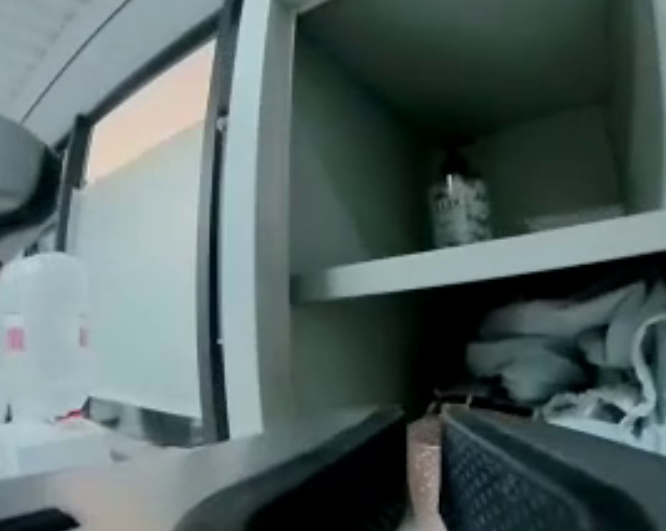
Looking at this photo, would you say the point at (248, 380) is nearer to the camera than the point at (143, 425)? True or false?
=> True.
Quick one: depth of the point at (160, 275)? Tell me briefly.
=> Approximately 1.59 metres.
How far into the scene is the point at (130, 81), counting from the camera? Tell me briefly.
=> Around 2.09 metres.
From this vantage point, how far off is the point at (210, 46)? Tell me briefly.
=> Around 1.69 metres.
depth from camera for the point at (250, 357)
Tell me briefly.
=> Estimated at 0.22 metres.
